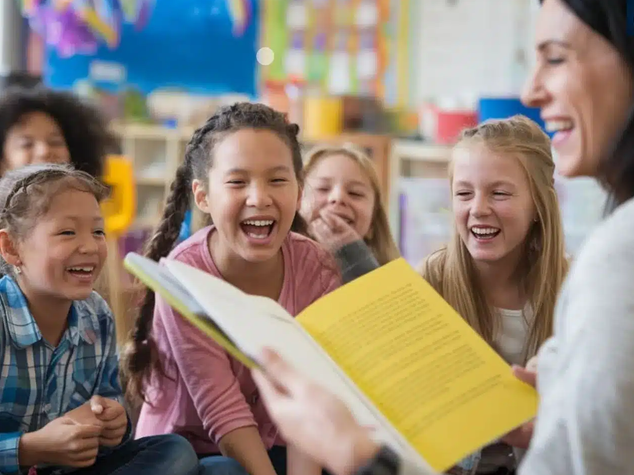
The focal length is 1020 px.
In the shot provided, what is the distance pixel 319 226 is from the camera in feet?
7.00

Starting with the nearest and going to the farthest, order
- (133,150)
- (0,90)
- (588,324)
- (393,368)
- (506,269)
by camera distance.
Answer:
(588,324) → (393,368) → (506,269) → (0,90) → (133,150)

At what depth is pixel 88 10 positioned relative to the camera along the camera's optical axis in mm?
5609

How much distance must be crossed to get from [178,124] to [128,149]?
32 centimetres

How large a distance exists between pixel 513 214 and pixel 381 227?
535mm

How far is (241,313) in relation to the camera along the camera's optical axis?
1025mm

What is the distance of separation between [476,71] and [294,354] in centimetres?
473

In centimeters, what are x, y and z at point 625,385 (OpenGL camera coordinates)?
(25, -12, -83)

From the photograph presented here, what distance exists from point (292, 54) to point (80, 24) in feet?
3.90

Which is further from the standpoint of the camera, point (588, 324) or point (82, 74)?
point (82, 74)

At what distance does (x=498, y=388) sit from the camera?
1.12 meters

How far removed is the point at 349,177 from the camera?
2.19m

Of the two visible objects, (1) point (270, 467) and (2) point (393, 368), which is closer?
(2) point (393, 368)

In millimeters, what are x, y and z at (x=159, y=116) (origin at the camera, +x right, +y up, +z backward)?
(-835, 641, -5395)

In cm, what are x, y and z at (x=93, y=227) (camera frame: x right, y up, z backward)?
(-35, 2, -161)

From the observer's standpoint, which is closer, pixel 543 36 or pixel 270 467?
pixel 543 36

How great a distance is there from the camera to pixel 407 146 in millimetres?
4775

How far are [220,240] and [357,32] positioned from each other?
160 inches

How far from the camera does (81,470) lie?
5.10ft

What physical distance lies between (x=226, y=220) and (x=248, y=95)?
158 inches

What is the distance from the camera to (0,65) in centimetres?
556

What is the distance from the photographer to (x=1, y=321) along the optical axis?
4.94 ft

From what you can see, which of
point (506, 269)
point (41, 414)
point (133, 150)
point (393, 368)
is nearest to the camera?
point (393, 368)
